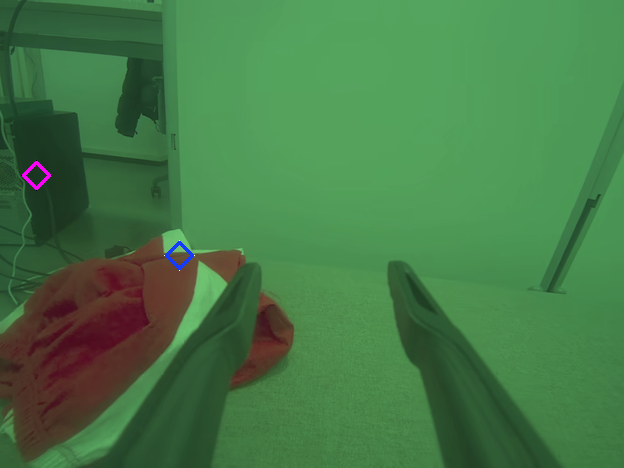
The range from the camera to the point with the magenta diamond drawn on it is 1128 mm.
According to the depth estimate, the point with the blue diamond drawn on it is 253 mm from the camera.
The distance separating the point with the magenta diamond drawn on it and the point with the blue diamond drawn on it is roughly 1236 mm.
